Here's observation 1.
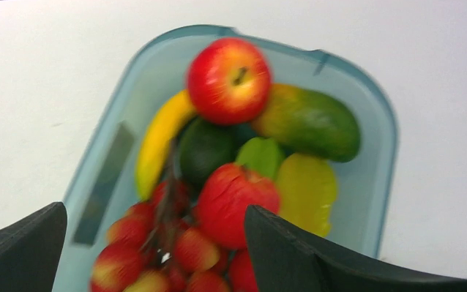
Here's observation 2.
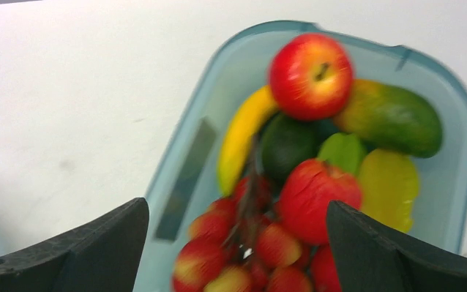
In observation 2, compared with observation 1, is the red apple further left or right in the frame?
right

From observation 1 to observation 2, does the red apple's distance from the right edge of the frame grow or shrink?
shrink

